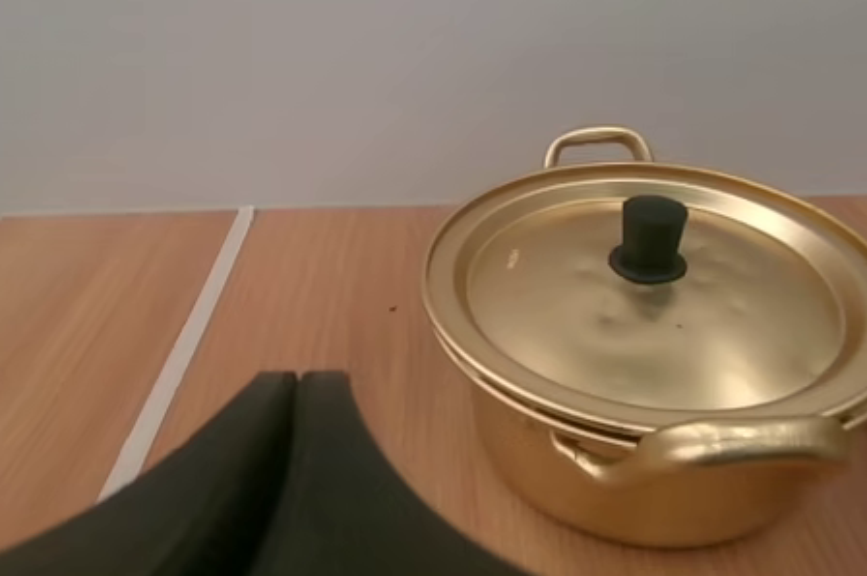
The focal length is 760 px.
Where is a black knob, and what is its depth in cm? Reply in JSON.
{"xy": [653, 221], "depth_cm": 26.7}
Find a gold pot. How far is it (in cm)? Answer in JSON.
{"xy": [674, 337], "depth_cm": 25.1}
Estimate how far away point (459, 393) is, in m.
0.34
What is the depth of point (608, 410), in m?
0.22
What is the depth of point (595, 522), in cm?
26.0
